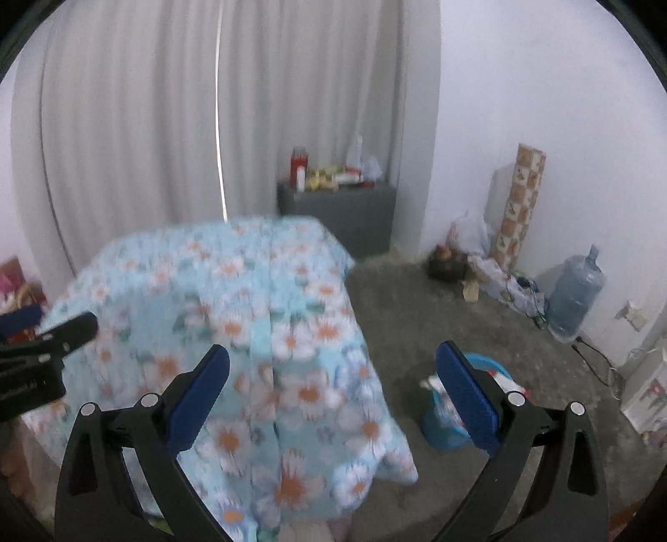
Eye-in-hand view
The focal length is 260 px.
Measured from the camera, the patterned column at (521, 200) is 39.7 in away.
Between the spot at (213, 380) and the grey cabinet at (346, 209), the nearer to the camera turns out to be the spot at (213, 380).
The distance from the camera to the spot at (485, 309) is 42.4 in.
In camera coordinates, the spot at (399, 129) has a depth of 50.4 in.
